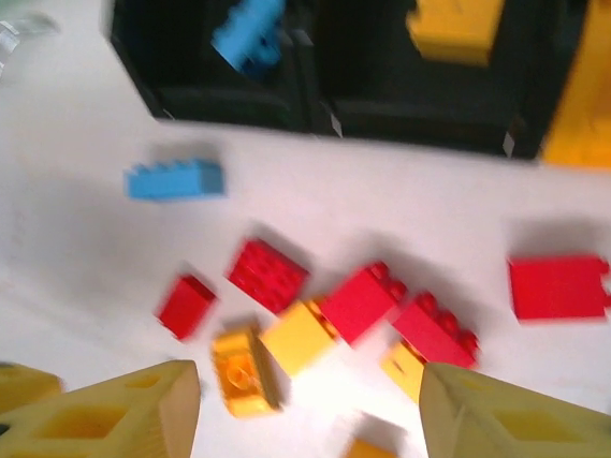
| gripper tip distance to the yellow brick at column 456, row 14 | 20.4 centimeters |
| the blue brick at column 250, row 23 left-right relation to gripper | left |
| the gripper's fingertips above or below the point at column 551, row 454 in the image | above |
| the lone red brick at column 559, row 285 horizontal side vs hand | right |
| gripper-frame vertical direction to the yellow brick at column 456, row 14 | up |
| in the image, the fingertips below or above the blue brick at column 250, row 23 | below |
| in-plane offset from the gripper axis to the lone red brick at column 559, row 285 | 12.3 centimeters right, then 4.4 centimeters down |
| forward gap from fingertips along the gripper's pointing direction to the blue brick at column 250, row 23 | 22.0 centimeters |
